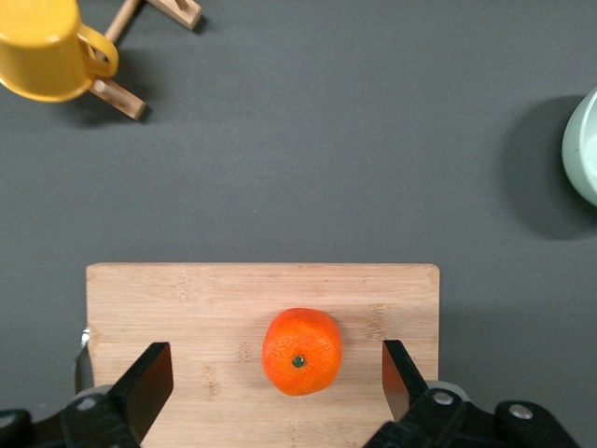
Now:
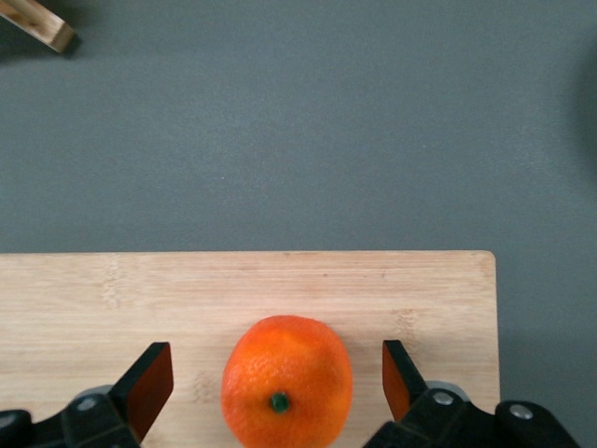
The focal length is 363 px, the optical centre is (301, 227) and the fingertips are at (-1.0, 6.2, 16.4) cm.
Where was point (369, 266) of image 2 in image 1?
[355, 275]
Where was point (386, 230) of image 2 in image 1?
[368, 248]
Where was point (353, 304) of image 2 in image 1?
[343, 300]
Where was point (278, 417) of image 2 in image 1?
[298, 370]
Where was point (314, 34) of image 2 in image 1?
[319, 106]
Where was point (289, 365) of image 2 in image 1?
[304, 340]
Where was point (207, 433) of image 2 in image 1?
[248, 381]
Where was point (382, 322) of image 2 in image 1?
[363, 312]
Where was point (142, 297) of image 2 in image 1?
[203, 294]
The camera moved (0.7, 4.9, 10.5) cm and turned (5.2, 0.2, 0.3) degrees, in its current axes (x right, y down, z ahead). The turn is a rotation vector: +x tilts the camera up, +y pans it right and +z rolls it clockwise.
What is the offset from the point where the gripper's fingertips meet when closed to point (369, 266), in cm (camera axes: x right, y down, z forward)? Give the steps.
Match in image 1: (355, 275)
Lens distortion: small
Without the rotation = (355, 275) rotated by (-5.2, -0.2, -0.3) degrees = (355, 309)
Disparity in y = 309 - 266 = 43 px
Pixels from centre = 309 - 227 = 82 px
Depth = (focal length * move down - pixels from centre * move ahead) / disparity = (363 * 4.9 - 82 * 10.5) / 43 = (1778.7 - 861) / 43 = 917.7 / 43 = 21.3 cm
Right of the camera = (x - centre x) * depth / focal length = (369 - 301) * 21.3 / 363 = 4.0 cm
Down from the camera = (y - centre y) * depth / focal length = (266 - 227) * 21.3 / 363 = 2.3 cm
From the fingertips = (right, down, depth) - fingertips = (4.0, 2.3, 21.3) - (-1.0, 6.2, 16.4) = (5.0, -3.9, 4.9) cm
Is that point where the fingertips would close? no
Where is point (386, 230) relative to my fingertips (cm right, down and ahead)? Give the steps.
Match in image 1: (368, 248)
Lens distortion: small
Without the rotation = (368, 248) rotated by (-5.2, -0.2, -0.3) degrees = (368, 281)
Disparity in y = 281 - 230 = 51 px
Pixels from centre = 281 - 227 = 54 px
Depth = (focal length * move down - pixels from centre * move ahead) / disparity = (363 * 4.9 - 54 * 10.5) / 51 = (1778.7 - 567) / 51 = 1211.7 / 51 = 23.8 cm
Right of the camera = (x - centre x) * depth / focal length = (386 - 301) * 23.8 / 363 = 5.6 cm
Down from the camera = (y - centre y) * depth / focal length = (230 - 227) * 23.8 / 363 = 0.2 cm
From the fingertips = (right, down, depth) - fingertips = (5.6, 0.2, 23.8) - (-1.0, 6.2, 16.4) = (6.6, -6.0, 7.4) cm
Is that point where the fingertips would close? no
